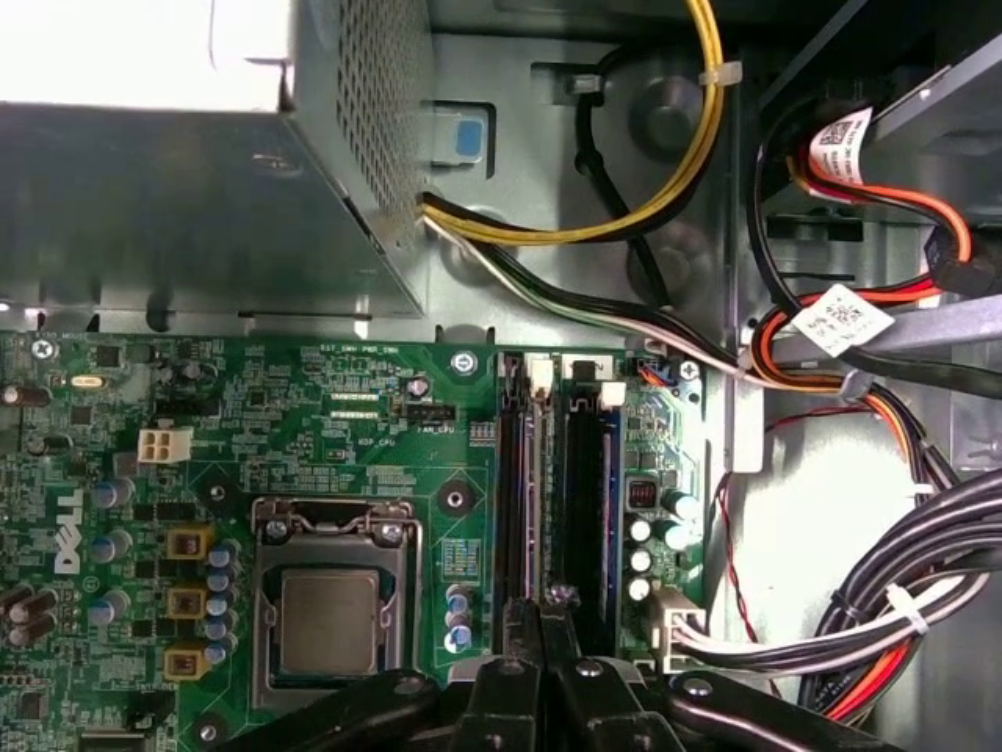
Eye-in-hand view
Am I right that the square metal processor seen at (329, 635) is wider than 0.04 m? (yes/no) No
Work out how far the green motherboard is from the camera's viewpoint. 0.195 m
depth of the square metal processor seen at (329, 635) 0.190 m
